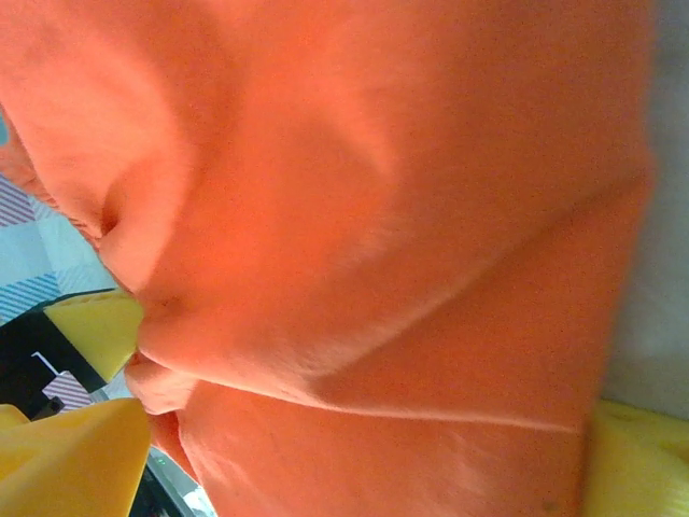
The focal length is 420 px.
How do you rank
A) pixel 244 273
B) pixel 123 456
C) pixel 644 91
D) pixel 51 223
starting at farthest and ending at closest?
1. pixel 51 223
2. pixel 244 273
3. pixel 123 456
4. pixel 644 91

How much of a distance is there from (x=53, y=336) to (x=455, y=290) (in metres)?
0.259

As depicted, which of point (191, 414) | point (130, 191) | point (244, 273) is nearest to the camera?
point (244, 273)

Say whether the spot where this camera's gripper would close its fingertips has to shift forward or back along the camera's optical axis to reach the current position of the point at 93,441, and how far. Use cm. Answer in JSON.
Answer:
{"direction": "back", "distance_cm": 1.8}

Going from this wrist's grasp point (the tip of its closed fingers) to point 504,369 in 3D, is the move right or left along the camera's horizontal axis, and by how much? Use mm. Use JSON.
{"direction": "right", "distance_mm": 30}

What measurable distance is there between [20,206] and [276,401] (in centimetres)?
69.5

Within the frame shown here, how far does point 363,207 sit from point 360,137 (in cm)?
1.4

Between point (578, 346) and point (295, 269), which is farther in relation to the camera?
point (295, 269)

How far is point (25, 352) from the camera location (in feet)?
0.806

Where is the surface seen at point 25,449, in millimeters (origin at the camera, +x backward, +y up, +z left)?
(-71, -32, 53)

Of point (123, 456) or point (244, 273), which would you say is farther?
point (244, 273)

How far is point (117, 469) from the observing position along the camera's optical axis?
0.083 m

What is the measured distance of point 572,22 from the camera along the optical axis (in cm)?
6.4

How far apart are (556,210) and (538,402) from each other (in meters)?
0.036

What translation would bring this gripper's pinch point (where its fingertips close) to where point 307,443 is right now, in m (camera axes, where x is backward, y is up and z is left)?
(-0.033, -0.020, 0.011)

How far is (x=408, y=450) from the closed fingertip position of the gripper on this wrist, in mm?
20

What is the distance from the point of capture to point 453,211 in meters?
0.079

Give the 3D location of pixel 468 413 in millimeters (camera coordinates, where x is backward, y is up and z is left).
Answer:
(-85, -31, -26)

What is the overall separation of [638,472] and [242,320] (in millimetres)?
90

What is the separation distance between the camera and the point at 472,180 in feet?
0.251

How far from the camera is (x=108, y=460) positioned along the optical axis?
8.0cm

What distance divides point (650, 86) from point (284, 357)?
88 mm

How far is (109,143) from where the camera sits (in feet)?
0.433

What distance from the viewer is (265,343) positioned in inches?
4.23

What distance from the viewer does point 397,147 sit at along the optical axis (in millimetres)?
81

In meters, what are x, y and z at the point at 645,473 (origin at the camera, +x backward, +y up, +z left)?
(-0.064, -0.033, -0.047)

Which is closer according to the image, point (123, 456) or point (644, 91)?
point (644, 91)
